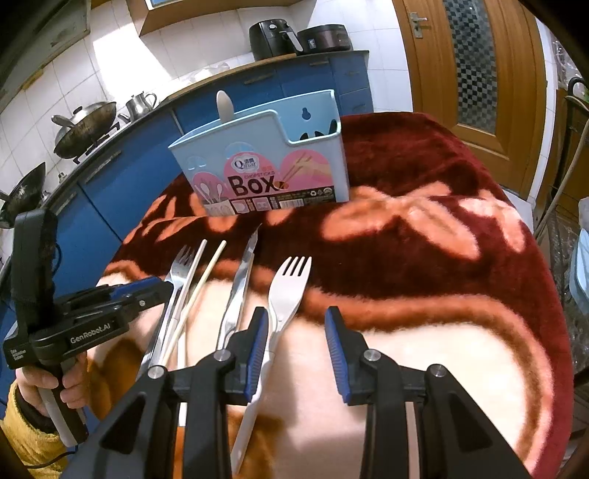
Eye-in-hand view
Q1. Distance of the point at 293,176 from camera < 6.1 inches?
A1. Nope.

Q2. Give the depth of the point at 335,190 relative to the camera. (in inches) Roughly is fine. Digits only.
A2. 9

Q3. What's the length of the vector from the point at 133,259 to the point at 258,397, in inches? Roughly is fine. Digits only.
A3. 11

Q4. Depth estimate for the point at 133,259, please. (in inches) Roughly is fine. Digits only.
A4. 11

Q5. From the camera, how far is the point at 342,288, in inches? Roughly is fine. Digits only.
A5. 6

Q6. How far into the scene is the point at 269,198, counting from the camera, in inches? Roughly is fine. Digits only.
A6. 9

